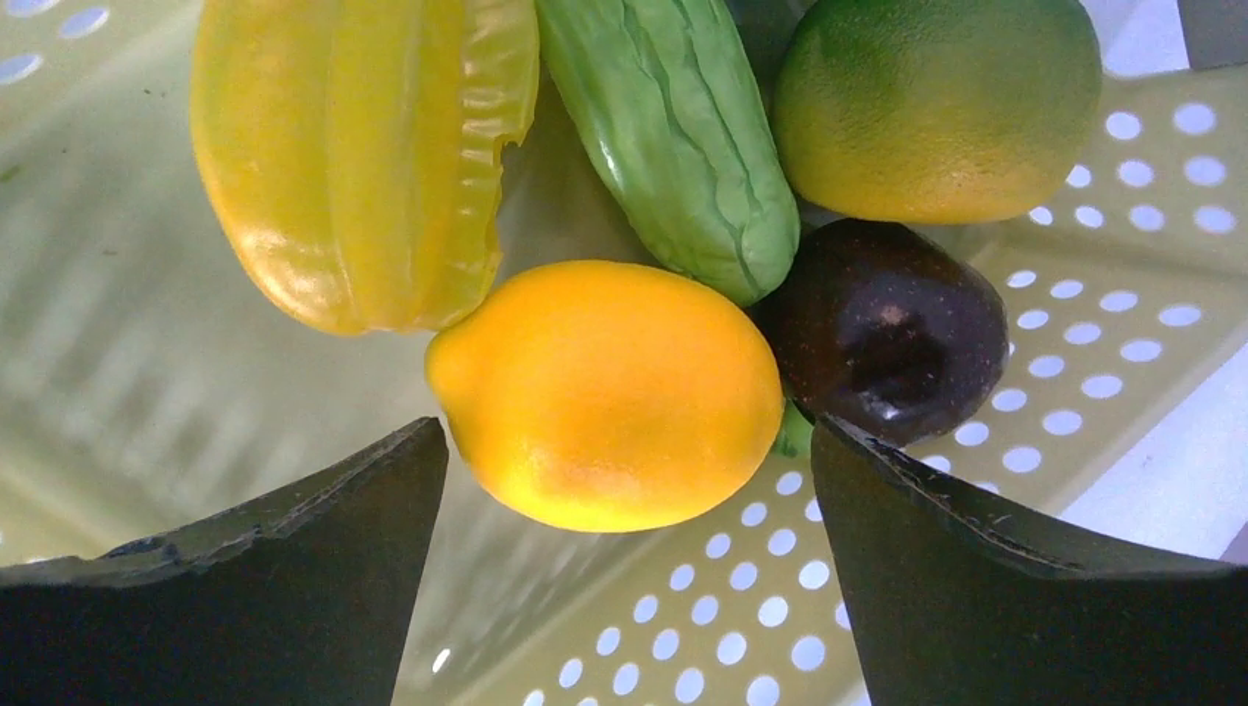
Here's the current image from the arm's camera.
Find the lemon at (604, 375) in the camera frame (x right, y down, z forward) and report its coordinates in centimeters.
(-0.5, 0.4, 12.9)
